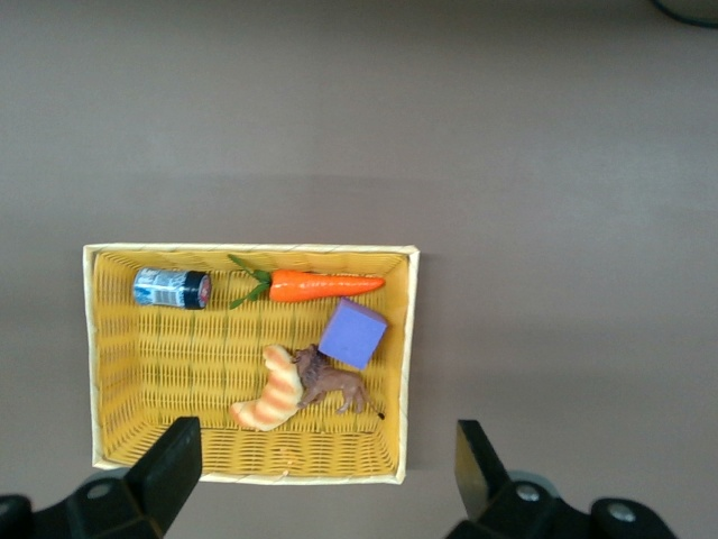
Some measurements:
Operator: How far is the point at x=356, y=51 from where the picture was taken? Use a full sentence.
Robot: From the viewpoint of this photo, the point at x=356, y=51 is 541 mm away.
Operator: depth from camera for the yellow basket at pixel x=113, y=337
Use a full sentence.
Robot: The distance between the lens and the yellow basket at pixel x=113, y=337 is 540 mm.
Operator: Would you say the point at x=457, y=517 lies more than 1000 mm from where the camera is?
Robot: no
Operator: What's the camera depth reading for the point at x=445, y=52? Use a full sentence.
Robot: The point at x=445, y=52 appears at a camera distance of 541 mm.
